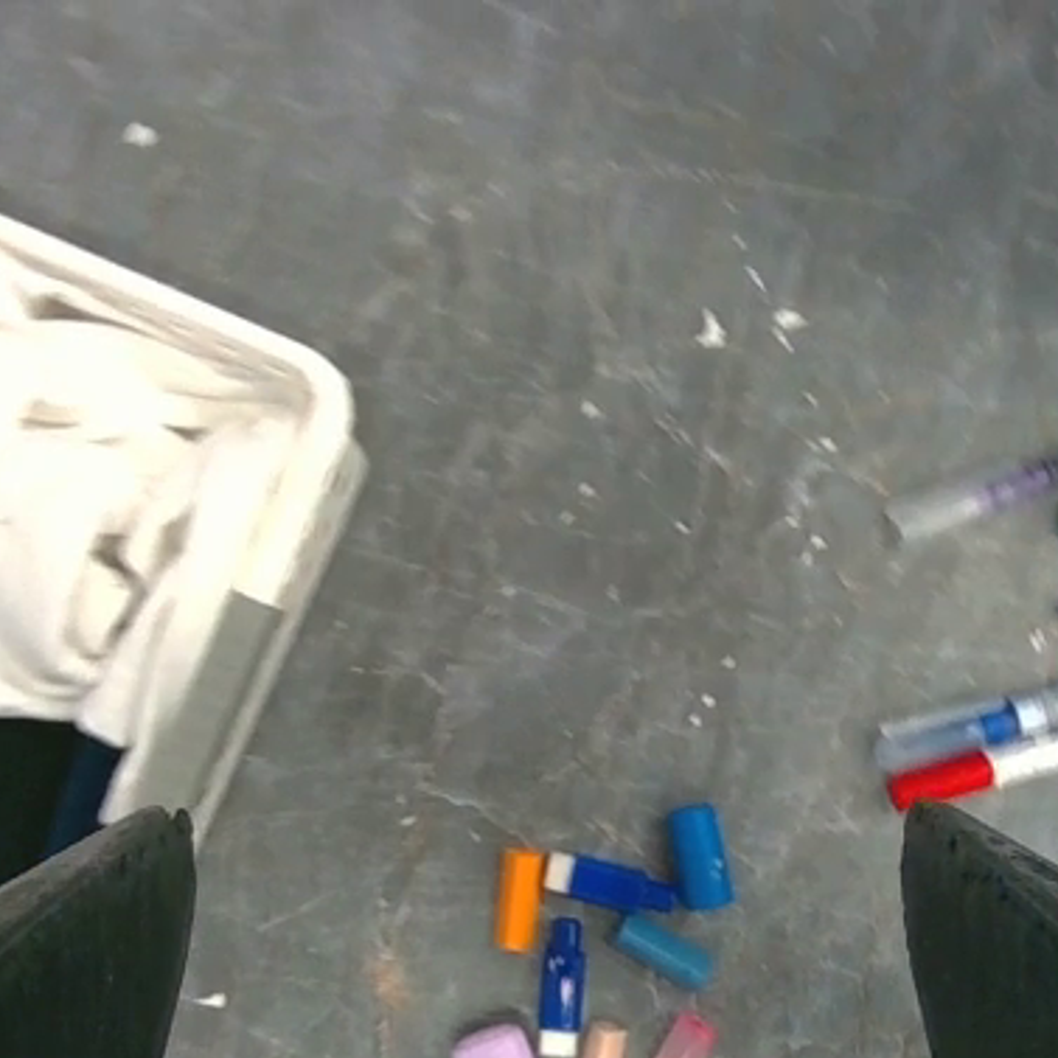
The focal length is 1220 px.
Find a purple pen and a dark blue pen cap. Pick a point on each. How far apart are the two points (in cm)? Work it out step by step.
Purple pen: at (947, 506), depth ≈ 38.1 cm
Dark blue pen cap: at (700, 862), depth ≈ 36.9 cm
Offset in the image plane ≈ 13.6 cm
Depth offset = 38.1 - 36.9 = 1.2 cm
Straight-line distance = sqrt(offset in the image plane^2 + depth offset^2) = sqrt(13.6^2 + 1.2^2) = 13.7 cm
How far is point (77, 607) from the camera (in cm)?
30.8
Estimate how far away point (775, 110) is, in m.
0.392
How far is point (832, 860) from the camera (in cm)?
37.9
